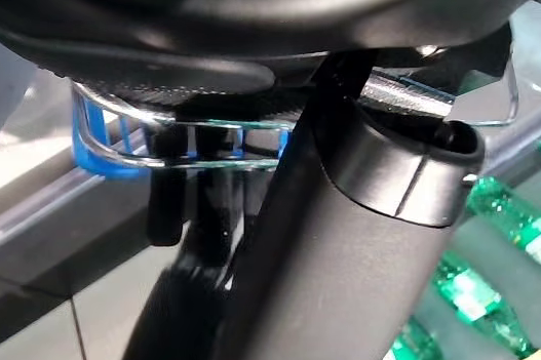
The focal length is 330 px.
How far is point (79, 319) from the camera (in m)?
0.840
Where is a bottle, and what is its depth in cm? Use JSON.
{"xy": [528, 227], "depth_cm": 47.6}
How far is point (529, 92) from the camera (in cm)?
58.0
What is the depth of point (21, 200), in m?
0.704
